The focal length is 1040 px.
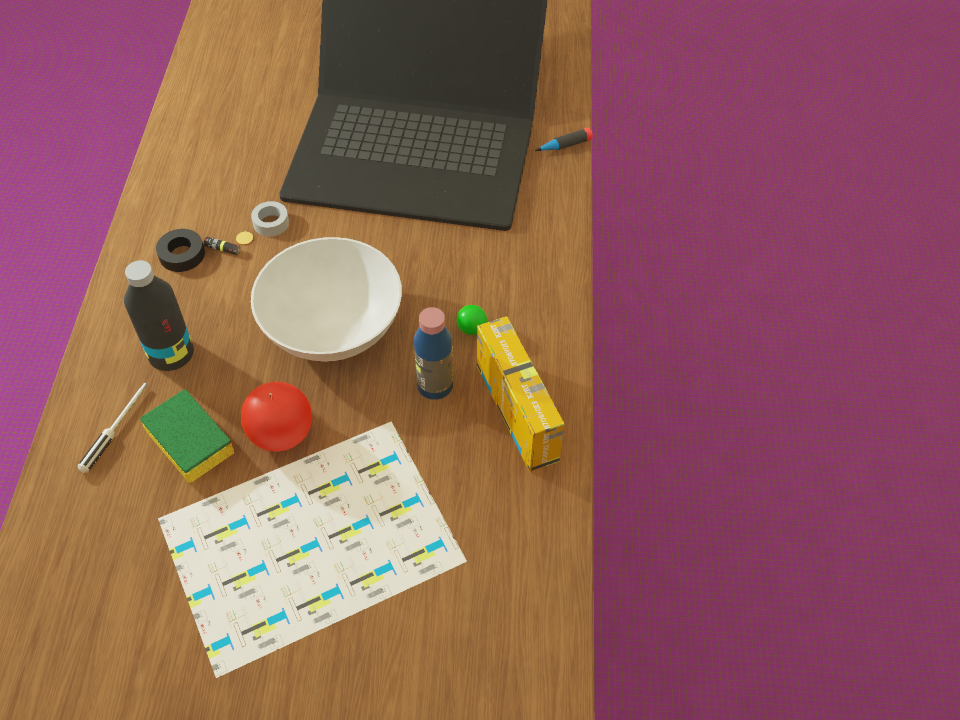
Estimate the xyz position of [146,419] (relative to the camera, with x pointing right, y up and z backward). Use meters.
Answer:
(-0.402, -0.072, -1.257)

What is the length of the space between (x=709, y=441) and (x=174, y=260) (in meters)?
1.174

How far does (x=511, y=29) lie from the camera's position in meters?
1.559

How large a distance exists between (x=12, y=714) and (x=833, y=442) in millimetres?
1611

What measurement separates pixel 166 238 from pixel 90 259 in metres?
1.068

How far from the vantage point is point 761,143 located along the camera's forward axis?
2643 millimetres

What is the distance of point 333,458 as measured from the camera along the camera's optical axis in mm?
1262

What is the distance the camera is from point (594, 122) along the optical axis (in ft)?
8.807

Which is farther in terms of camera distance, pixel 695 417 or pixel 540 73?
pixel 695 417

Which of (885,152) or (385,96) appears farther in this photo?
(885,152)

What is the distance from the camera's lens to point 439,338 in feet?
4.017

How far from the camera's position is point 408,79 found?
5.262ft

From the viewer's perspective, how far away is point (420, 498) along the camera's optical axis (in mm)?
1232

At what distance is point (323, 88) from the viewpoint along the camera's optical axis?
5.337ft

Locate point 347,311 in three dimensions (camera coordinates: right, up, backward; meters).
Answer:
(-0.177, 0.065, -1.389)

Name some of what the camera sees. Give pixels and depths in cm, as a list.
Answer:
- marker (568,140): 156.7 cm
- box (519,394): 121.3 cm

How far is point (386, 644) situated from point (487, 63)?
88.9 cm

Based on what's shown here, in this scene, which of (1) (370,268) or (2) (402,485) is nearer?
(2) (402,485)
